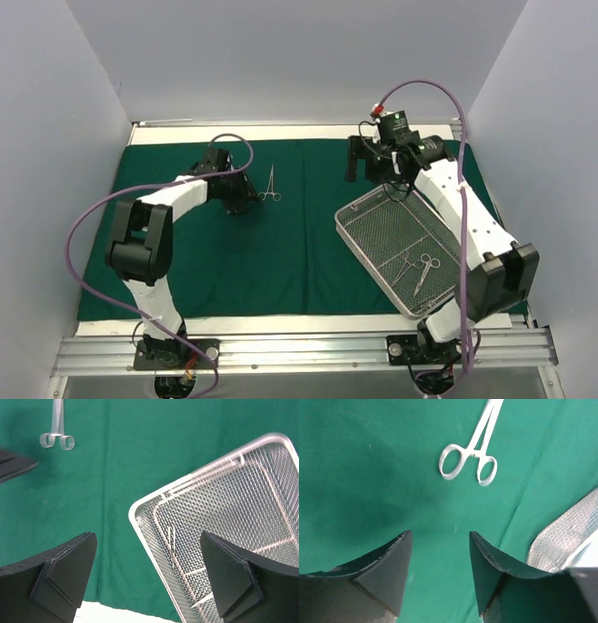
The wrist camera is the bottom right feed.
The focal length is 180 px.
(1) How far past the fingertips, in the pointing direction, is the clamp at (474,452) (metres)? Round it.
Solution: 0.07 metres
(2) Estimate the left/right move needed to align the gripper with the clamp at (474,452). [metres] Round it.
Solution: right by 0.03 metres
